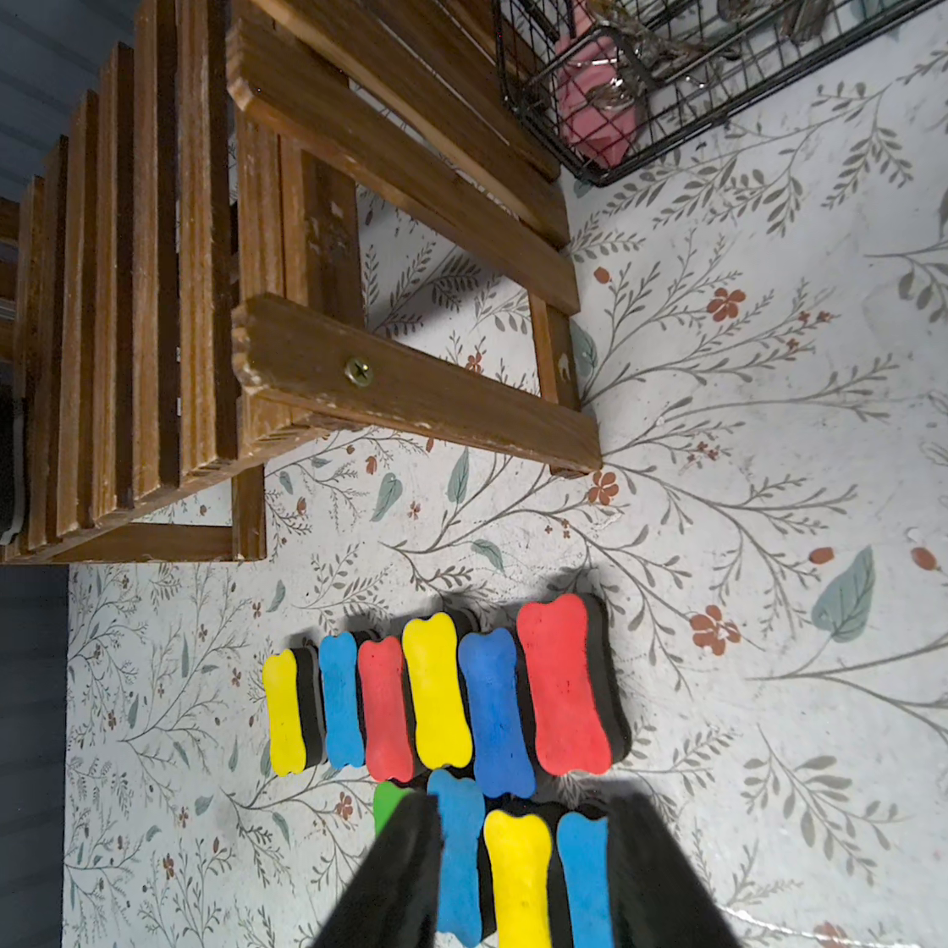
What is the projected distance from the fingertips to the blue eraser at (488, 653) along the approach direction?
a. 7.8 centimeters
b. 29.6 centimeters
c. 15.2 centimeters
c
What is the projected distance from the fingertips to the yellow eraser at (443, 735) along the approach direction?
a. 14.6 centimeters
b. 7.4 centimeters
a
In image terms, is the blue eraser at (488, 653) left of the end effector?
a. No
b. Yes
b
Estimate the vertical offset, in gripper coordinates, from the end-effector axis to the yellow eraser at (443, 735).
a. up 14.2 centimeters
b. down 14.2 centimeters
b
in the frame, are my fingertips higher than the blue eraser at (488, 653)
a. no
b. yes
a
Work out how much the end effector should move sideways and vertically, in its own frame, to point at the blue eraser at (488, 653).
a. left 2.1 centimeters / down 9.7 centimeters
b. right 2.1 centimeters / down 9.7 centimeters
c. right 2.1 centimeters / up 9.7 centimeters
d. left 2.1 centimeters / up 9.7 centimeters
a
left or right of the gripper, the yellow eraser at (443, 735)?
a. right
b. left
b
